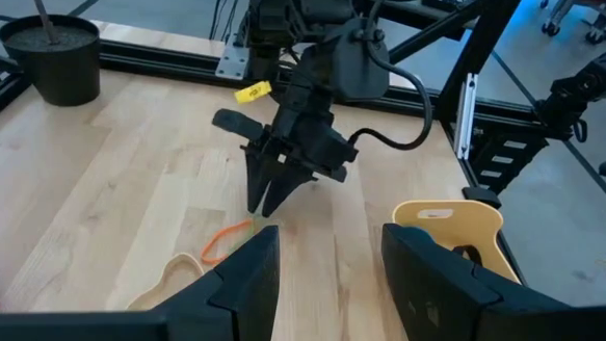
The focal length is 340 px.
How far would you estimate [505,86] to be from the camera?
277.0 cm

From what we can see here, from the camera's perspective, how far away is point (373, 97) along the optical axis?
331 millimetres

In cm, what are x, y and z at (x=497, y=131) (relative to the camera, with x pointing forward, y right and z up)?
(68.2, 39.2, 7.8)

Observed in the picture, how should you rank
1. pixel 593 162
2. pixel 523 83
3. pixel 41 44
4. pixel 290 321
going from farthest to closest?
pixel 523 83, pixel 593 162, pixel 41 44, pixel 290 321

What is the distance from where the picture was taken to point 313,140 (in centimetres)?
36.3

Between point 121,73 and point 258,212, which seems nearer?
point 258,212

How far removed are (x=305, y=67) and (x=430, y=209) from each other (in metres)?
0.219

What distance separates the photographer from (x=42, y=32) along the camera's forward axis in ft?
1.573

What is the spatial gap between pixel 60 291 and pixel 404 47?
1.908ft

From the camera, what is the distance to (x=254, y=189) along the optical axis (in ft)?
1.283

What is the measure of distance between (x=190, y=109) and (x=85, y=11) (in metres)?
2.642

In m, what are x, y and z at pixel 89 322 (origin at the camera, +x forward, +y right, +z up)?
(0.034, -0.022, -0.016)

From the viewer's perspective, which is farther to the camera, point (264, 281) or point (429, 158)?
point (429, 158)

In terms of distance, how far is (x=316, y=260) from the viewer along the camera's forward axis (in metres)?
0.398

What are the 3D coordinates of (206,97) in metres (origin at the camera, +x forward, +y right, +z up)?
(0.591, -0.170, 0.129)

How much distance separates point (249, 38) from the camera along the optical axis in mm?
568

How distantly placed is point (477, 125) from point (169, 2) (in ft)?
9.760

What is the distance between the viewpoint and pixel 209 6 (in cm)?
296.2

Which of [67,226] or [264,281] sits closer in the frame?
[264,281]

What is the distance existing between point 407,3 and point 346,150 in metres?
0.789

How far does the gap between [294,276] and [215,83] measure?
0.396m

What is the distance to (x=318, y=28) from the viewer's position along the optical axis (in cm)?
36.2

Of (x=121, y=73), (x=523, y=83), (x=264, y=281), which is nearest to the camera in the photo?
(x=264, y=281)
